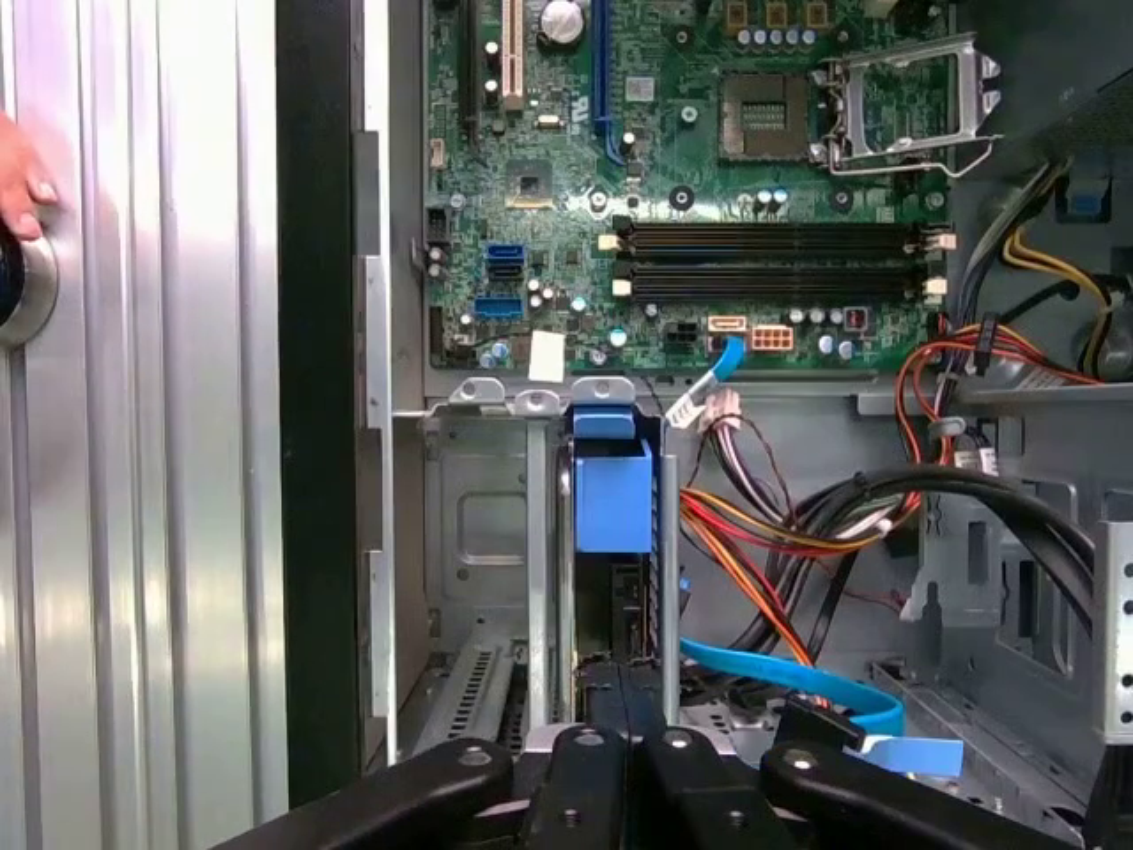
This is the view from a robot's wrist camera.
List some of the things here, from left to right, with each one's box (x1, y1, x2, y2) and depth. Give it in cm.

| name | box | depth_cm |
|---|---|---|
| green motherboard | [423, 0, 952, 374] | 33.1 |
| black RAM slot | [457, 0, 480, 147] | 32.7 |
| blue plastic latch | [574, 406, 636, 441] | 18.8 |
| blue plastic latch | [575, 439, 653, 554] | 19.4 |
| black RAM slot | [614, 218, 929, 262] | 32.6 |
| black RAM slot | [632, 266, 924, 303] | 32.6 |
| blue flat cable | [682, 639, 905, 737] | 19.4 |
| blue flat cable | [712, 336, 745, 382] | 29.0 |
| black cable bundle | [729, 464, 1094, 657] | 23.6 |
| metal CPU socket bracket | [811, 34, 1002, 179] | 32.6 |
| blue plastic latch | [848, 735, 963, 777] | 15.1 |

